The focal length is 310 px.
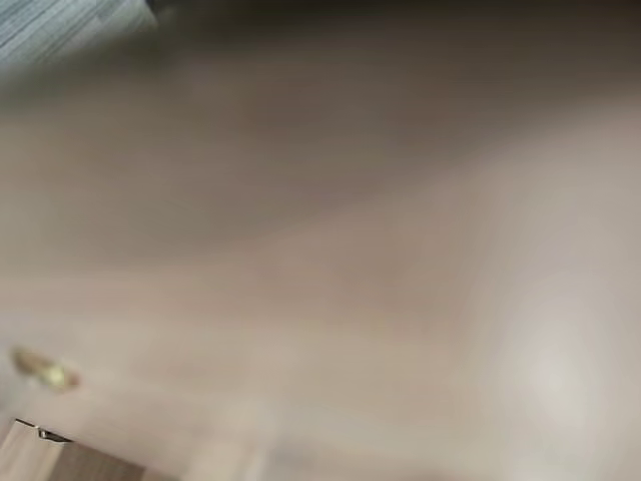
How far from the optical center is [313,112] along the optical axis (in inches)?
2.63

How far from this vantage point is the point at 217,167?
0.260ft

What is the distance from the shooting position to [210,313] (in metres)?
0.113

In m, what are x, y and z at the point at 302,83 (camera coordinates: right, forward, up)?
(-0.005, 0.064, 0.035)

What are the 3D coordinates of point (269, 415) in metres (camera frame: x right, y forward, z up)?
(-0.027, 0.149, -0.075)

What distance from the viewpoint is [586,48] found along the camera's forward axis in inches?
1.82

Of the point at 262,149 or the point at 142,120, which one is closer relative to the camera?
the point at 262,149

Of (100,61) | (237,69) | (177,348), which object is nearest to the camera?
(237,69)

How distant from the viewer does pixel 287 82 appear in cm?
6.5

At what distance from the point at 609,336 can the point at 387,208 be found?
6.6 cm

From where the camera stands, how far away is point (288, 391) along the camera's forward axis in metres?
0.131

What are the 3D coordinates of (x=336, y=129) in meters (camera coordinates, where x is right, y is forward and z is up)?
(0.002, 0.067, 0.027)

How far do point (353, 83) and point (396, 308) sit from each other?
59 mm

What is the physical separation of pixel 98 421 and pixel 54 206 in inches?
5.69

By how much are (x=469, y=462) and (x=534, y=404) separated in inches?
1.94

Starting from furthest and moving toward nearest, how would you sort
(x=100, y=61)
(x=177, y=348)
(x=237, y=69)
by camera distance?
(x=177, y=348)
(x=100, y=61)
(x=237, y=69)

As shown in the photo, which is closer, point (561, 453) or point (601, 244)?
point (601, 244)

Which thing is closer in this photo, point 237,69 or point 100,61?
point 237,69

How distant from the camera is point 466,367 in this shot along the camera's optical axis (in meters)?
0.098

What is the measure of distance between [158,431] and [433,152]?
17.6cm

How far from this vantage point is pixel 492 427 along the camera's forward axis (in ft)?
0.368

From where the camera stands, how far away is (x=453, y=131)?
6.2cm

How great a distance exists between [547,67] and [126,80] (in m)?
0.116
